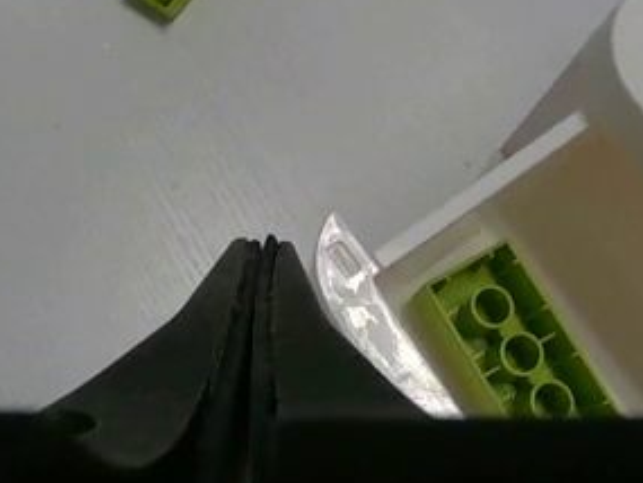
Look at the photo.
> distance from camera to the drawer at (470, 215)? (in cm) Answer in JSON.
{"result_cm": 24.3}
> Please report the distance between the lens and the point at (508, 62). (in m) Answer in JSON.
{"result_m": 0.510}
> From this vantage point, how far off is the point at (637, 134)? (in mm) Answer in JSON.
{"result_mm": 228}
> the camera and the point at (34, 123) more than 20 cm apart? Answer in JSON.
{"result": true}
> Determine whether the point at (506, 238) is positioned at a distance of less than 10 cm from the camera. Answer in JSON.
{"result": false}
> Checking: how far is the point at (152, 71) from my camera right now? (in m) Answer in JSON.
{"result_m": 0.478}
